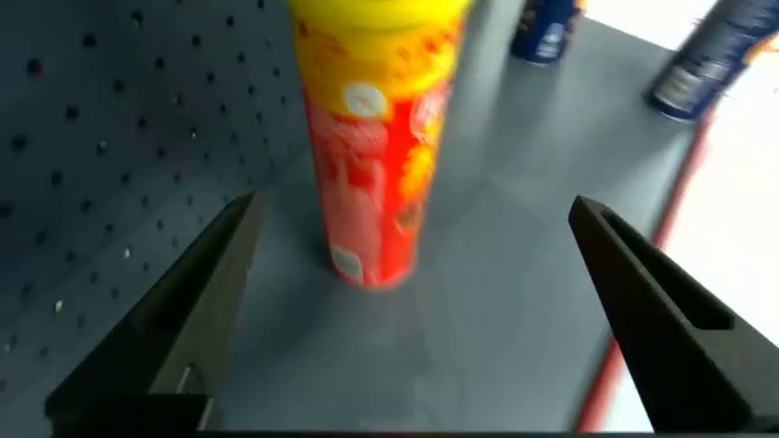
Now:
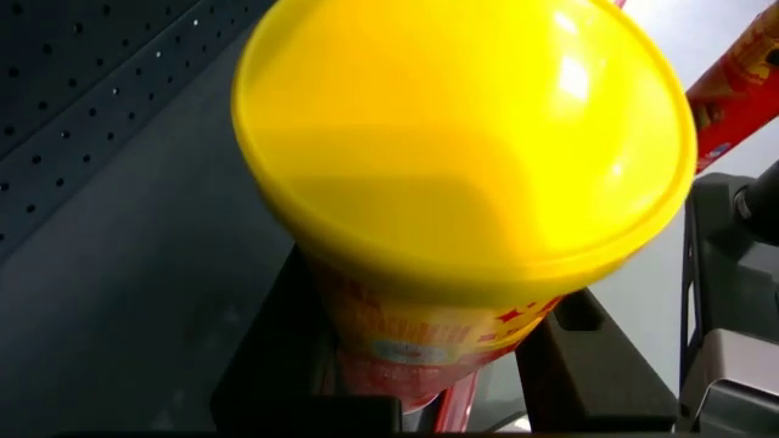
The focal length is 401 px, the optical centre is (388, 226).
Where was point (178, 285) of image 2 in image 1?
[308, 320]
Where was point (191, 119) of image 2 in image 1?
hidden
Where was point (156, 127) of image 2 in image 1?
[307, 156]
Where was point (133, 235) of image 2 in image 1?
[275, 260]
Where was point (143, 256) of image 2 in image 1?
[281, 283]
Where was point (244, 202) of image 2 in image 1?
hidden
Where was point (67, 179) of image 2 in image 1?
[230, 196]
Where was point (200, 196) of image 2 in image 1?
hidden
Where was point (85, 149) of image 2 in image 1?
[250, 171]
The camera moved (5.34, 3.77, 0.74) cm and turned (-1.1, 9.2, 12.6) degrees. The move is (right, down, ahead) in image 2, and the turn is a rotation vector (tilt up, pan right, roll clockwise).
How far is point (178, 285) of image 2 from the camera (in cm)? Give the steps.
In image 1: (308, 320)
Lens distortion: small
Corrected for the turn = (308, 320) rotated by (1.1, -9.2, -12.6) degrees = (262, 339)
Disparity in x = 262 − 178 = 84 px
Pixels from centre = 262 − 388 = -126 px
Depth = (focal length × move right − pixels from centre × move ahead) / disparity = (401 × 5.34 − (-126) × 0.74) / 84 = (2141.34 − (-93.24)) / 84 = 2234.58 / 84 = 26.6 cm
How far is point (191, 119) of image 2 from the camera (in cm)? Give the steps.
In image 1: hidden, so can't triangulate
Depth by eye ≈ 34.4 cm
